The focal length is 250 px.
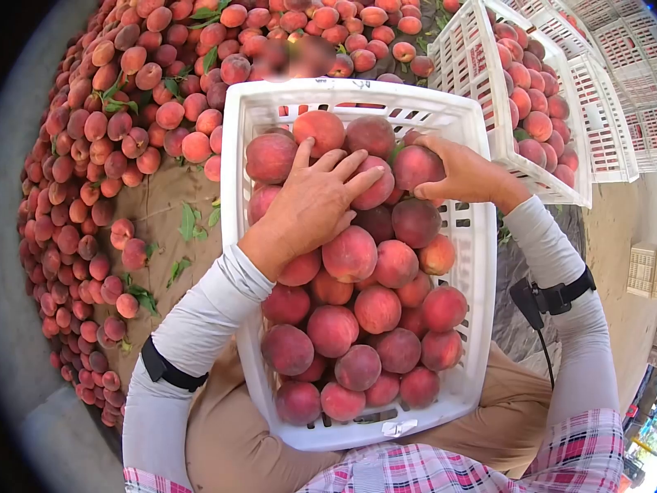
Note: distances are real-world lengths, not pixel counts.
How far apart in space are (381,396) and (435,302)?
0.563 feet

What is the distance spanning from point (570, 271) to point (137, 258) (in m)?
0.78

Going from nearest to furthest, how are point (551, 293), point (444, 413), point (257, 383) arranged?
1. point (551, 293)
2. point (257, 383)
3. point (444, 413)

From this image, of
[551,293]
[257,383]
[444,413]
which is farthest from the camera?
[444,413]

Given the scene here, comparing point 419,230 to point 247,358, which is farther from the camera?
point 419,230

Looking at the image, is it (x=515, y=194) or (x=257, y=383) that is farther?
(x=257, y=383)

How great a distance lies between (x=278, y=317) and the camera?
0.33m

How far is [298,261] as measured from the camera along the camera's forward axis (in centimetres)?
30.8

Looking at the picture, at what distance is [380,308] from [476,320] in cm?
15.3

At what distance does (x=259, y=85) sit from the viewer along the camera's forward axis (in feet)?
0.82

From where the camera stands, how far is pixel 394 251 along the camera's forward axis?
324 mm

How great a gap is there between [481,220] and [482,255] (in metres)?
0.05

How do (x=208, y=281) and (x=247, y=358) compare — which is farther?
(x=247, y=358)

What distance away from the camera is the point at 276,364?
0.963 feet

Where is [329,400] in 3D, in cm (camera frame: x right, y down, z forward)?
(-0.3, 22.2, 31.7)

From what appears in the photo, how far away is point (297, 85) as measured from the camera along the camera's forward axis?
0.26 meters

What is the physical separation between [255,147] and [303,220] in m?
0.12

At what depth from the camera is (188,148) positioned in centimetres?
45.9

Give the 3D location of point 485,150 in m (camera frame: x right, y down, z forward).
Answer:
(0.217, -0.138, 0.287)

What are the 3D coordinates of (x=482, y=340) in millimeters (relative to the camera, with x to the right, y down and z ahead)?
(226, 140, 304)

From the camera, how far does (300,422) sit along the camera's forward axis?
0.31 m

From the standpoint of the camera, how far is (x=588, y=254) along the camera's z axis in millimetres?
647

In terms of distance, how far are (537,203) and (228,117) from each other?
35.8 cm
